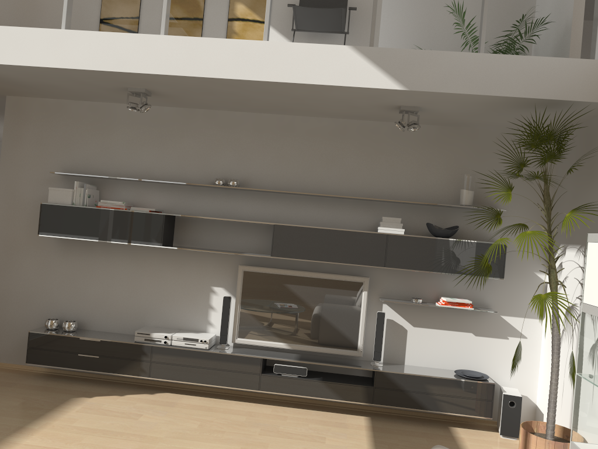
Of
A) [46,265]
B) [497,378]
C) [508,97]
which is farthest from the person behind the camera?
[46,265]

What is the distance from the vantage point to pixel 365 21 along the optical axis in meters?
4.89

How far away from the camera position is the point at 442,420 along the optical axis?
474cm

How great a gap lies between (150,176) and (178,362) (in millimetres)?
1789

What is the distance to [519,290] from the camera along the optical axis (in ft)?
15.5

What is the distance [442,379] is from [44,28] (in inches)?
170

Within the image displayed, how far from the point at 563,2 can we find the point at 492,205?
2.16 meters

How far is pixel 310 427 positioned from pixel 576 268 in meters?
2.51

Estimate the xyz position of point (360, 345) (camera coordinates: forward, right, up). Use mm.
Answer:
(4755, 560, -1107)

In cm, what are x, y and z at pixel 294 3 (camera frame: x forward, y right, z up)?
(496, -5, 211)

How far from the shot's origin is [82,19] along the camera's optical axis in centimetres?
514

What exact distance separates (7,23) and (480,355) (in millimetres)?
5626

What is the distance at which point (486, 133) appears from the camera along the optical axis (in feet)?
15.7

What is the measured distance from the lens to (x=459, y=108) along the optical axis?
4138mm

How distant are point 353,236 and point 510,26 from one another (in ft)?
10.7

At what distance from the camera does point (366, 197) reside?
16.0ft

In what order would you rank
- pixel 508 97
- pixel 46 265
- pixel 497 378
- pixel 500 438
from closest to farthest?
pixel 508 97 → pixel 500 438 → pixel 497 378 → pixel 46 265

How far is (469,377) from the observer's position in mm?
4464

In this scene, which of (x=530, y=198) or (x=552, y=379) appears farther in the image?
(x=530, y=198)

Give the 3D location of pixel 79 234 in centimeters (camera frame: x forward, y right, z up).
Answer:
(479, -203, -9)

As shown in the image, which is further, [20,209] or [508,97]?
[20,209]

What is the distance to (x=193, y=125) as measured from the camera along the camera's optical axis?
502 centimetres

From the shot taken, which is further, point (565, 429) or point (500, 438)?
point (500, 438)
